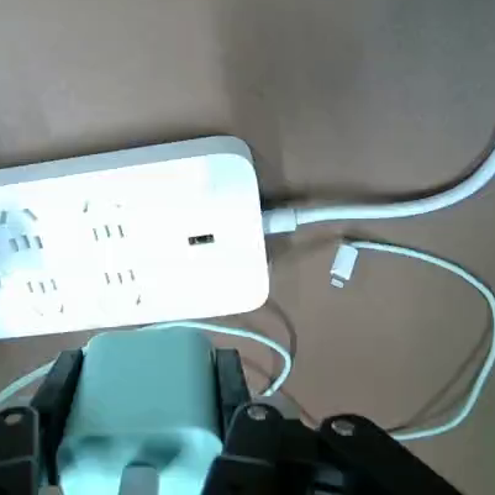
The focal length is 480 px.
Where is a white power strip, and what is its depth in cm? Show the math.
Position in the image: (145, 235)
Endpoints: (64, 159), (89, 328)
Apparent size = √((89 - 64)² + (328 - 159)²) = 171 px
True size ≈ 8.9 cm
Distance = focal length × true size / apparent size = 480 × 8.9 / 171 = 25.0 cm
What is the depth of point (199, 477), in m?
0.117
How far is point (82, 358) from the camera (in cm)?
14.7
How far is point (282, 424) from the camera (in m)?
0.103
